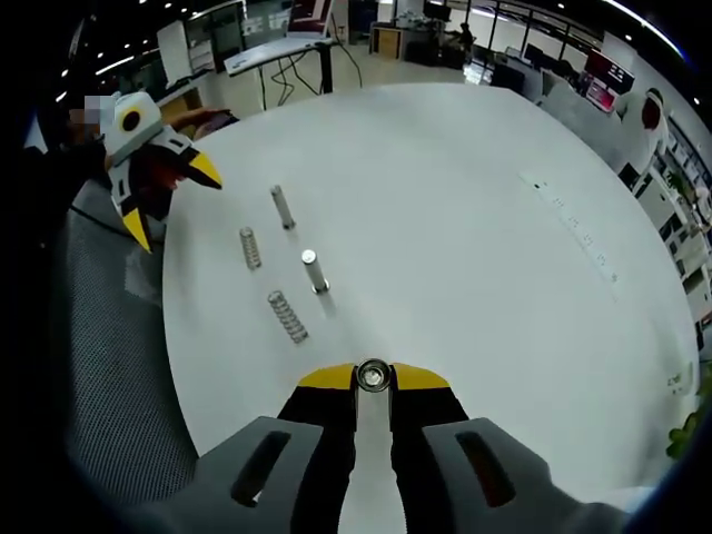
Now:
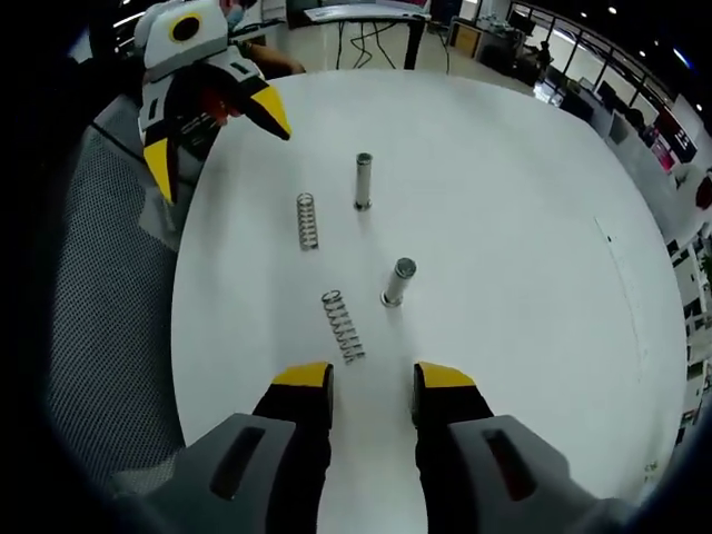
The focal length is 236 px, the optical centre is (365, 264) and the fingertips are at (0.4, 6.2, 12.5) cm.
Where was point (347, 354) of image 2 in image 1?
[295, 337]
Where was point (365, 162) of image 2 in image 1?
[277, 193]
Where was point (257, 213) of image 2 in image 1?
[214, 251]
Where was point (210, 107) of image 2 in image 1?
[162, 177]
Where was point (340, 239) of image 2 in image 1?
[277, 255]
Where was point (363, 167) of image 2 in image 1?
[277, 197]
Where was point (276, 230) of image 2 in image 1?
[230, 261]
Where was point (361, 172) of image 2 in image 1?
[277, 201]
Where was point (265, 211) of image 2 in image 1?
[219, 248]
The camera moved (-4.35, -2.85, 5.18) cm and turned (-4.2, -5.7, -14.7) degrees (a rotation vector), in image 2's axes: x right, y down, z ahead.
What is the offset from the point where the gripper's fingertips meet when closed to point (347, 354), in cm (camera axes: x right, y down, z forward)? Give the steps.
Match in image 1: (295, 337)
Lens distortion: small
Corrected for the turn = (295, 337) rotated by (4.2, 5.7, 14.7) degrees = (307, 301)
Disparity in y = 301 - 354 = -53 px
Pixels from centre = 301 - 264 = 37 px
Depth = (focal length × move down - pixels from centre × move ahead) / disparity = (236 × (-2.85) - 37 × 5.18) / (-53) = (-672.6 - 191.66) / (-53) = -864.26 / (-53) = 16.3 cm
Right of the camera ≈ -1.4 cm
Down from the camera ≈ 6.6 cm
From the fingertips = (right, down, depth) - fingertips = (-1.4, 6.6, 16.3) - (0.4, 6.2, 12.5) = (-1.8, 0.4, 3.8) cm
Is that point where the fingertips would close? no
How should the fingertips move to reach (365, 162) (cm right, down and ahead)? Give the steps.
Match in image 1: (277, 193)
Lens distortion: too large to triangulate
Depth ≈ 16.4 cm
Right of the camera ≈ 0.0 cm
Down from the camera ≈ -7.5 cm
From the fingertips = (right, down, depth) - fingertips = (0.0, -7.5, 16.4) - (0.4, 6.2, 12.5) = (-0.4, -13.7, 3.9) cm
Is that point where the fingertips would close? no
